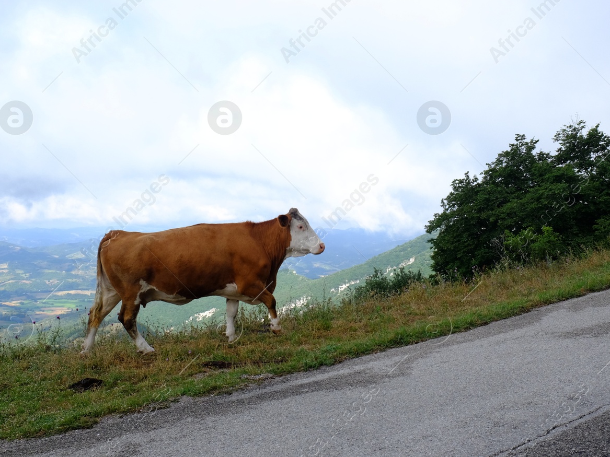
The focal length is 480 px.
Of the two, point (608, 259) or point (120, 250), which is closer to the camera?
point (120, 250)

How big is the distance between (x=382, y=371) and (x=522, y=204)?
59.9ft

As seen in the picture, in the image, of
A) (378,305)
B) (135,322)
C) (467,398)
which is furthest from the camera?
(378,305)

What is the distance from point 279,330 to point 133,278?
2.81 m

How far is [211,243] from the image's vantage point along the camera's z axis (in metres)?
9.19

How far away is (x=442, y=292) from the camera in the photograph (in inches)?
422

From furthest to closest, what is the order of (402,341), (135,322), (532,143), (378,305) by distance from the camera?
(532,143)
(378,305)
(135,322)
(402,341)

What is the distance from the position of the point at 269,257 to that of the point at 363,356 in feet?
11.3

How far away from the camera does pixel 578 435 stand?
353 cm

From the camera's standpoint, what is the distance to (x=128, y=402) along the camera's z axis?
5614 millimetres

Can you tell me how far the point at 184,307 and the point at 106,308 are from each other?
228 feet

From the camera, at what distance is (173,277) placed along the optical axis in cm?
880

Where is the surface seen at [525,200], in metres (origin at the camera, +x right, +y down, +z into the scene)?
(10.06, -1.28, 21.35)

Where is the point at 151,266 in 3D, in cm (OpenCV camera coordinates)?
(-272, 68, 870)

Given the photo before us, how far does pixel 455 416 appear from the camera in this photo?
4.17 meters

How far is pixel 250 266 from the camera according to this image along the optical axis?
9296 mm

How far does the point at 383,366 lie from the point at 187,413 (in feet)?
8.07

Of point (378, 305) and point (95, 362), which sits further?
point (378, 305)

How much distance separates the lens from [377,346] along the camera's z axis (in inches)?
281

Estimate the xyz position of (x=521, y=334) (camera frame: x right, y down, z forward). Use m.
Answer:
(3.12, 1.53, 6.74)

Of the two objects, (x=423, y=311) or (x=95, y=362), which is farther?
(x=423, y=311)

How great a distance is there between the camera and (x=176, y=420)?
197 inches

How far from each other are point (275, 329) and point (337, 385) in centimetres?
364
